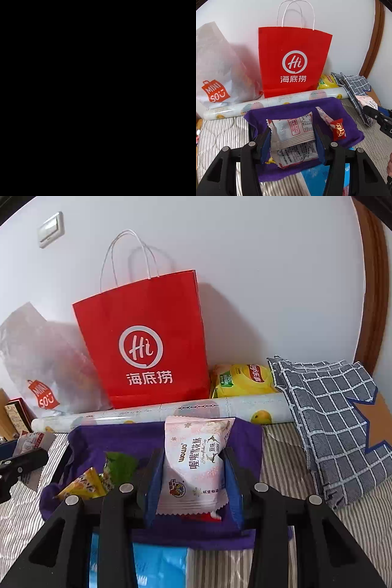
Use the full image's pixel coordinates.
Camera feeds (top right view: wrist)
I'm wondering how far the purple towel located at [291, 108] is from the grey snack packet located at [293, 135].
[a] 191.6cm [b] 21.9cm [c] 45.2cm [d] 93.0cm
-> b
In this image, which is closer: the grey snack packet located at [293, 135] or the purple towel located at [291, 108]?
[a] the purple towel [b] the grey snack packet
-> b
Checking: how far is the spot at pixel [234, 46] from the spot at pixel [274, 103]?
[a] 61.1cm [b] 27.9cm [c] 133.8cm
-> b
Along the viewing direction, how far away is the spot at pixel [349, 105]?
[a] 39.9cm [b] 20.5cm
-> a
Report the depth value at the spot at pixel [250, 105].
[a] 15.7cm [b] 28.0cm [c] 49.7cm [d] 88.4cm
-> b
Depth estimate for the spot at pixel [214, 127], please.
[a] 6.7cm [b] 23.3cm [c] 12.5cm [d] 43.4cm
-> b
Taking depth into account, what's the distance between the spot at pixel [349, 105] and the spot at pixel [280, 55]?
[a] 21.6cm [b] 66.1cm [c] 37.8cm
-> c
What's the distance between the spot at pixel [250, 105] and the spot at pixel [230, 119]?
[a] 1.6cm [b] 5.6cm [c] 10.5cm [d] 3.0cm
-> c
